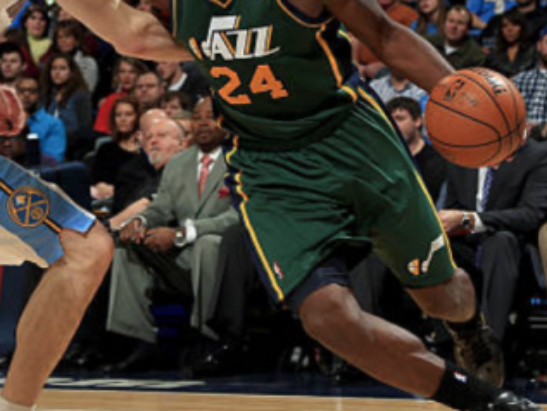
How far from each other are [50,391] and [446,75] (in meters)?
3.43

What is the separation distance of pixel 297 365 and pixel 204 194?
1082mm

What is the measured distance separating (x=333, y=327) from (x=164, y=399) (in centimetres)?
257

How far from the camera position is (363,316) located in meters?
4.01

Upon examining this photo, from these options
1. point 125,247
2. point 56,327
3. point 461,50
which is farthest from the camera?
point 461,50

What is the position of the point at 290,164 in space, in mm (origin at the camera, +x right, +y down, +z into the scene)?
(50, -119, 4128)

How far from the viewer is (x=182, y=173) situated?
7991mm

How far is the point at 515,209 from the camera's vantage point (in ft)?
24.4

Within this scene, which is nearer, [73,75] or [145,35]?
[145,35]

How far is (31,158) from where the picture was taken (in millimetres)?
7495

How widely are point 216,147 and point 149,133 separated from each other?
620mm

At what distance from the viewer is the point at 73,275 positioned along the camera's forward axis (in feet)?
12.5

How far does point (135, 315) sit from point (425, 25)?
391 centimetres

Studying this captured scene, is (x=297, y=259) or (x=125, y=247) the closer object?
(x=297, y=259)

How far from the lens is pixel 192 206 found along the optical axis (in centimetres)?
792

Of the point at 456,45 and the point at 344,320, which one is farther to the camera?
the point at 456,45

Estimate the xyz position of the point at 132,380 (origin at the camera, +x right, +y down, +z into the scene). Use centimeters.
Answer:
(-73, 91, 731)

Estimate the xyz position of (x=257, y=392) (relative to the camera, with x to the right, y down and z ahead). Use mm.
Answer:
(-75, 889, 6756)

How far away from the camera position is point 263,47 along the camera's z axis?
398cm

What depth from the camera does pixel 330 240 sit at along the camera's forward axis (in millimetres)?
4066

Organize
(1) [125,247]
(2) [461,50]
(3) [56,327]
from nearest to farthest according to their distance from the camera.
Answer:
(3) [56,327], (1) [125,247], (2) [461,50]

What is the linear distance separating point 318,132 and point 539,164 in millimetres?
3738

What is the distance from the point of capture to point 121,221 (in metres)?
8.22
